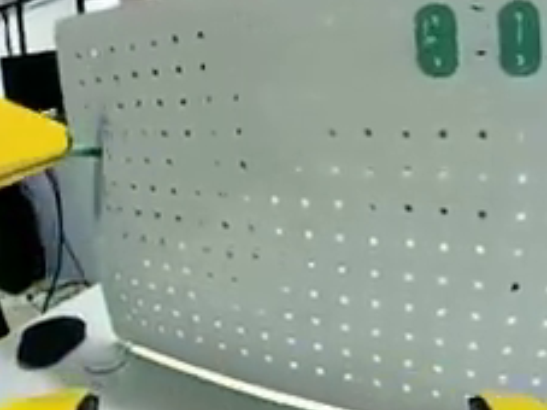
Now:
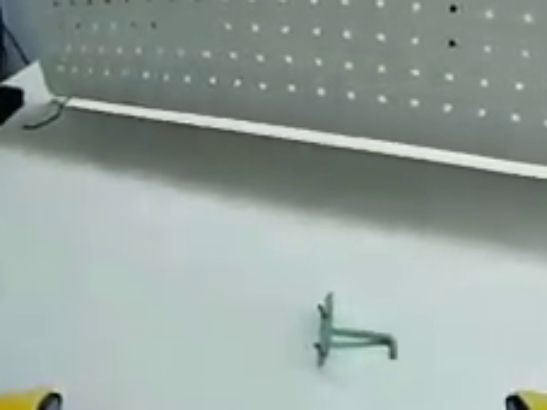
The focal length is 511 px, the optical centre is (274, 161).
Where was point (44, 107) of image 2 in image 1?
[108, 350]
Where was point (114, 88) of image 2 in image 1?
[187, 350]
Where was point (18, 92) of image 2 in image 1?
[79, 324]
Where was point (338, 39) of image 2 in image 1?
[430, 345]
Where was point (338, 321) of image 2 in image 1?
out of view
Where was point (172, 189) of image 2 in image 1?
out of view
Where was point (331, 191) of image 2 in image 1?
out of view
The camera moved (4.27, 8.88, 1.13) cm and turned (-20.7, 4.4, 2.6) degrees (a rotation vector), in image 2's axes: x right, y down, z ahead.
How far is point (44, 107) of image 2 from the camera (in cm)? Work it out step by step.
Same point in image 1: (108, 350)
Lens distortion: too large to triangulate
Depth by eye ≈ 57.0 cm
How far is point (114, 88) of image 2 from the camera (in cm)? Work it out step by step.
Same point in image 1: (187, 350)
Lens distortion: too large to triangulate
Depth by eye ≈ 51.0 cm
